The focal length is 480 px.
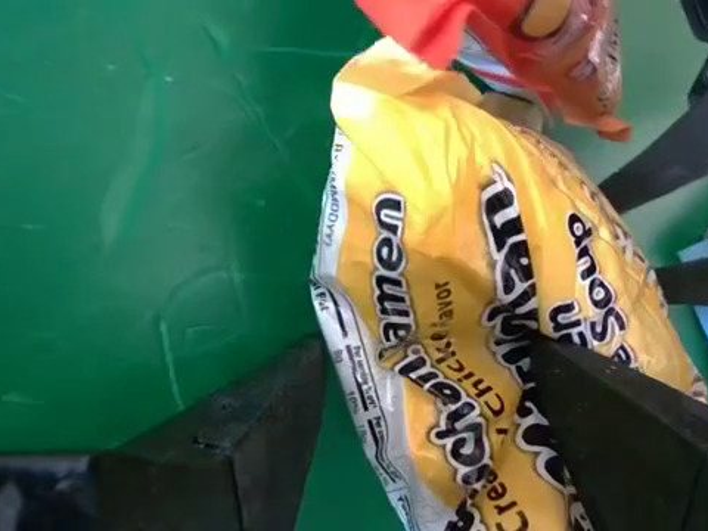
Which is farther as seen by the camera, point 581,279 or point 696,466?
point 581,279

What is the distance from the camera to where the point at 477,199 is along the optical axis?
0.095 metres

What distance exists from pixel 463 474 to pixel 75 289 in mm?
81

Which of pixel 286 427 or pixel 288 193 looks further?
pixel 288 193

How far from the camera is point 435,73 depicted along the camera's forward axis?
0.100 m

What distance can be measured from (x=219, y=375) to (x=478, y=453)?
56 mm

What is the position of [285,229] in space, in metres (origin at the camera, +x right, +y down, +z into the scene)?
(-0.016, -0.008, 0.113)

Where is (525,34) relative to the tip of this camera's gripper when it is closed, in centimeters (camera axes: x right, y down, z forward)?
(2.3, -7.6, 0.3)

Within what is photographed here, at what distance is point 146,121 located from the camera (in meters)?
0.098

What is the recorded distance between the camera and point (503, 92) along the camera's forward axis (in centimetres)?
12.9

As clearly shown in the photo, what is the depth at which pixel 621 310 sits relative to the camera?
0.102 metres

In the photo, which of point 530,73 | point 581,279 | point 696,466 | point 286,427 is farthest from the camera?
point 530,73

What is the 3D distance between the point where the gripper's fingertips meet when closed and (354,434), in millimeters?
32

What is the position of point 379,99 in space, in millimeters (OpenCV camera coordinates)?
(5, -34, 98)

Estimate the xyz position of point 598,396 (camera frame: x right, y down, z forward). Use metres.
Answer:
(0.041, 0.022, 0.076)

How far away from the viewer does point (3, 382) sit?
0.085m

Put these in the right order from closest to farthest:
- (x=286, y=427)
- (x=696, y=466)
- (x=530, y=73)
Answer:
(x=696, y=466) → (x=286, y=427) → (x=530, y=73)

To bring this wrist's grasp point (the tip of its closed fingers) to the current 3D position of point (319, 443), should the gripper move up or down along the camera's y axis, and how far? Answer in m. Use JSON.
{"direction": "down", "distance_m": 0.023}

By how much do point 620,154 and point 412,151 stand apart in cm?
13.8

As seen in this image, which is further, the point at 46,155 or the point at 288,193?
the point at 288,193

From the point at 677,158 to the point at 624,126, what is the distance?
1.9cm

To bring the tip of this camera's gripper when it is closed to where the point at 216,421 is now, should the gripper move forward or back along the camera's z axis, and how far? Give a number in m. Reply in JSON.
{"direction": "back", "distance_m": 0.041}

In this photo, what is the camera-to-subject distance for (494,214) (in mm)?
95

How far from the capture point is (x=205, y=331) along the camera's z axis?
103mm

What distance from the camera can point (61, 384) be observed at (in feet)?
0.293

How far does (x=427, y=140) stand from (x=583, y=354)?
0.169 feet

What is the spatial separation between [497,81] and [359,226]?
62mm
